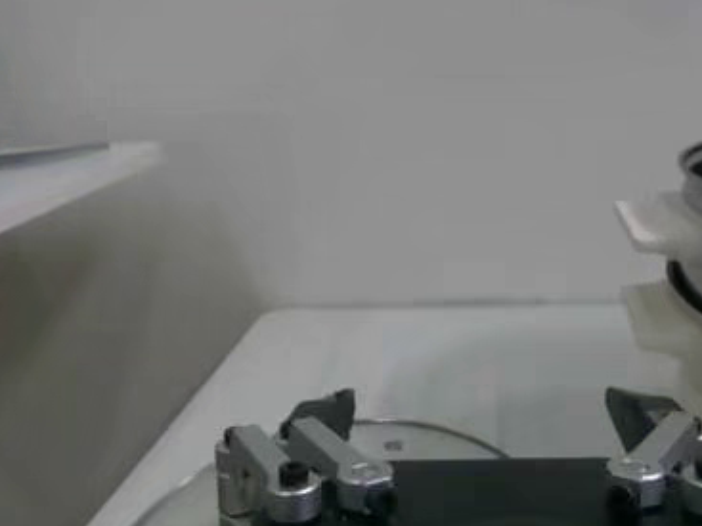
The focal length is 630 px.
The spot at (x=314, y=46) is how far from the camera in inches? A rough figure will do. Tell me briefly. Answer: Depth: 26 in.
Estimate the camera's range to the spot at (x=232, y=88). In inches, please. A rough figure will do. Answer in a sentence. Answer: Its depth is about 27 in.
What depth does the camera see the spot at (x=433, y=75) at in inches? A rough figure will do. Answer in a sentence. Answer: It's 25 in away.
depth of the spot at (x=263, y=113)
In inches, please. A rough figure will do. Answer in a sentence. Answer: Its depth is about 27 in.
Length of the straight line joining the spot at (x=314, y=46) and the spot at (x=433, y=75) in inches? A rough figure will do. Tell me briefly. Answer: Approximately 5 in.
Of the spot at (x=251, y=178) and the spot at (x=182, y=423), which has the smaller depth? Tell me briefly. Answer: The spot at (x=182, y=423), by the look of it.
distance from the spot at (x=251, y=178) to the spot at (x=232, y=88) in inches? A rough figure will do. Tell me briefly. Answer: Roughly 4 in in a straight line.
What depth does the camera see the spot at (x=266, y=284) at in inches? A rough figure will do. Tell me briefly. Answer: Estimated at 30 in.
